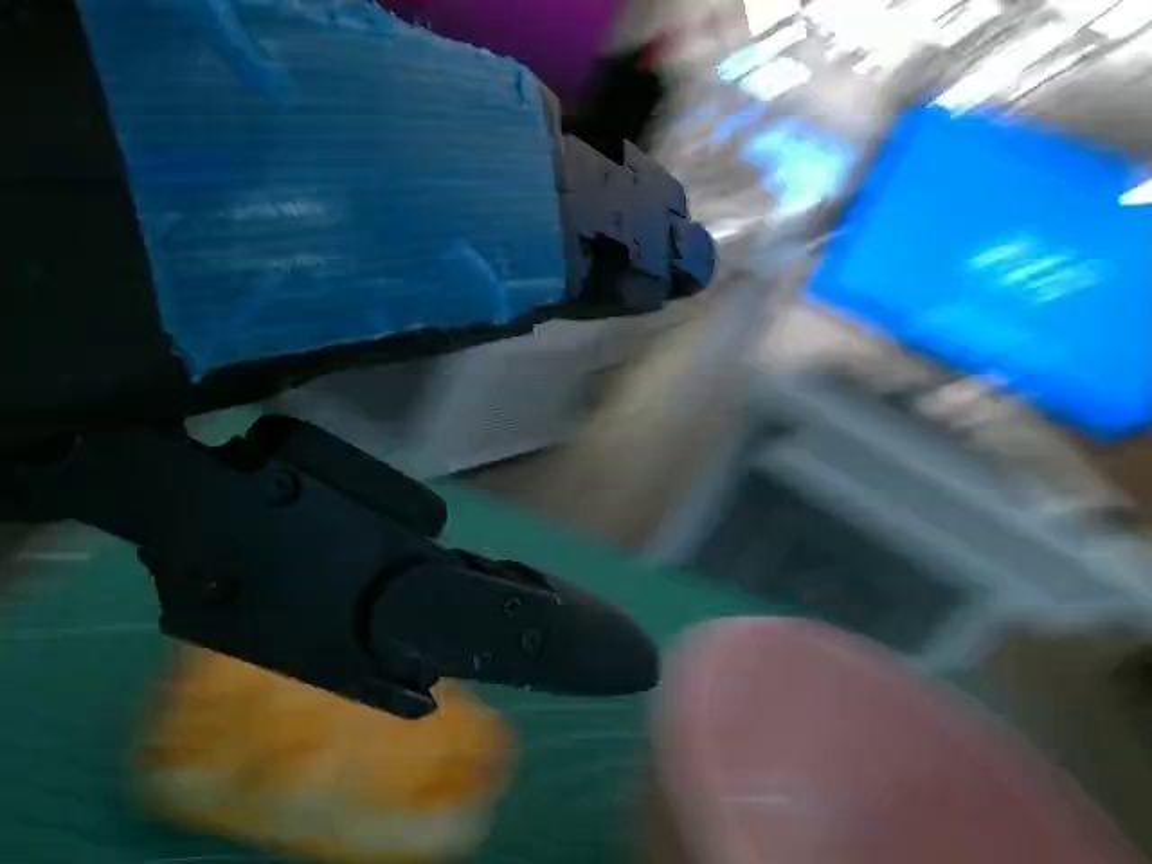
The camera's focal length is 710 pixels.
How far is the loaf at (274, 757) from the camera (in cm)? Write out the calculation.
Actual size: about 13.0 cm
Opposite edges: (137, 739), (503, 788)
Size in the image = sqrt((503 - 137)^2 + (788 - 739)^2) = 369 px
Depth = focal length * actual size / size in the image = 710 * 13.0 / 369 = 25.0 cm
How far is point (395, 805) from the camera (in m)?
0.245
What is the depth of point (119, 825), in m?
0.206
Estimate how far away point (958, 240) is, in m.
1.137
